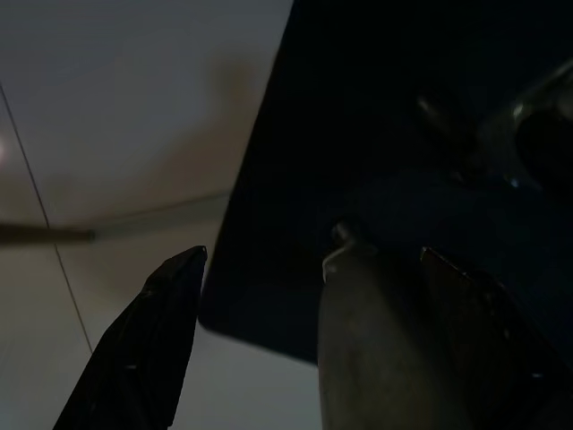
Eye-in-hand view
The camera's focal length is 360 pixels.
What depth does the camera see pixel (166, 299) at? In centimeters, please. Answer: 8.0 cm.
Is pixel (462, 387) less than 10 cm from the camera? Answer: Yes.
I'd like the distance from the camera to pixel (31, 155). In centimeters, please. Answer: 68.3 cm.
